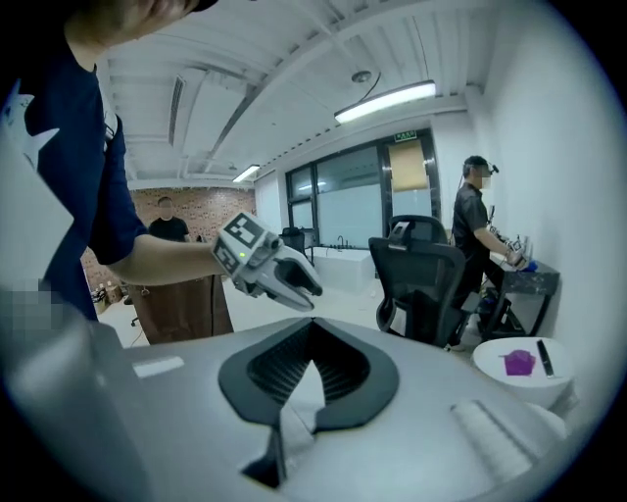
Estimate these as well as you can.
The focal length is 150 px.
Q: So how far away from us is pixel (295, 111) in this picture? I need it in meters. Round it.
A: Approx. 1.81 m.
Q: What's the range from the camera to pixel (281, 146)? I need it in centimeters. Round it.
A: Approx. 290 cm.
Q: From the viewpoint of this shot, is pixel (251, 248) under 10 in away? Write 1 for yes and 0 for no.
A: 1
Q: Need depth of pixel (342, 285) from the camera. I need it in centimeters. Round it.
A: Approx. 239 cm.
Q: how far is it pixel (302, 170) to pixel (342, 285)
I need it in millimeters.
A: Approx. 3010 mm.
